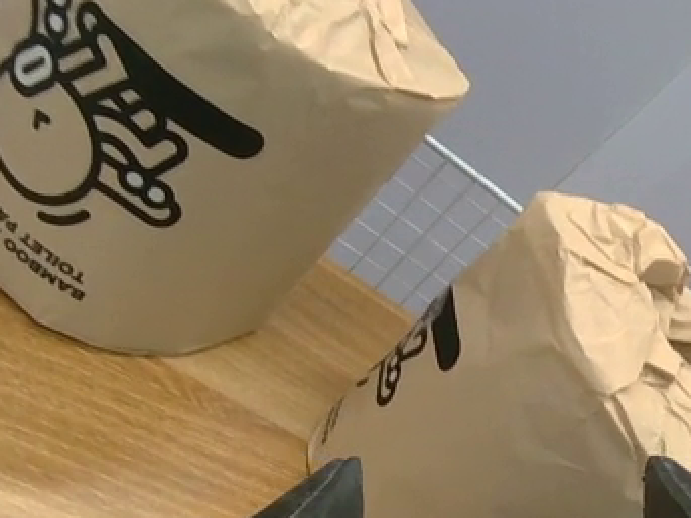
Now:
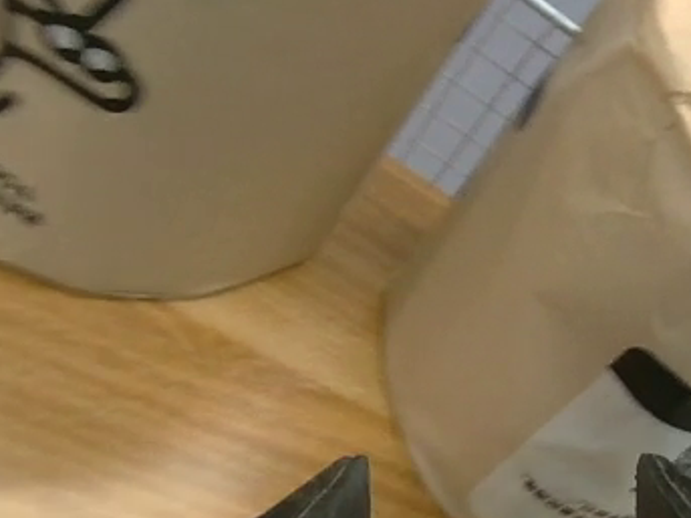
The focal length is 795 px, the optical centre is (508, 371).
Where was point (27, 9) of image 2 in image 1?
[114, 162]
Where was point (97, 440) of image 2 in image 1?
[117, 456]
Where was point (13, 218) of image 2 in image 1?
[62, 295]
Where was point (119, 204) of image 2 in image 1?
[145, 287]
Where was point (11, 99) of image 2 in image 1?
[84, 216]
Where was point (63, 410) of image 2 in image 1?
[92, 433]
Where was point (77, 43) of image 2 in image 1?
[142, 184]
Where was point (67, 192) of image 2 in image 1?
[109, 278]
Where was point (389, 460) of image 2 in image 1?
hidden
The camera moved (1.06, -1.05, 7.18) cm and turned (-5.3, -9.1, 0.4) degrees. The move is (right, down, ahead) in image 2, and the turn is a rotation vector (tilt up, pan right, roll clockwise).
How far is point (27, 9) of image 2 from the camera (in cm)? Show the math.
Match in image 1: (114, 162)
Lens distortion: too large to triangulate
Depth by eye ≈ 12.2 cm
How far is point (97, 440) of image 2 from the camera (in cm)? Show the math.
Match in image 1: (117, 456)
Lens distortion: small
Corrected for the turn = (117, 456) rotated by (5.3, 9.1, -0.4) degrees = (266, 381)
Parallax in x = 266 - 97 = 169 px
Pixels from centre = 266 - 508 = -242 px
Depth = (focal length · move right - pixels from centre · move ahead) / parallax = (795 · 1.06 - (-242) · 7.18) / 169 = (842.7 - (-1737.56)) / 169 = 2580.26 / 169 = 15.3 cm
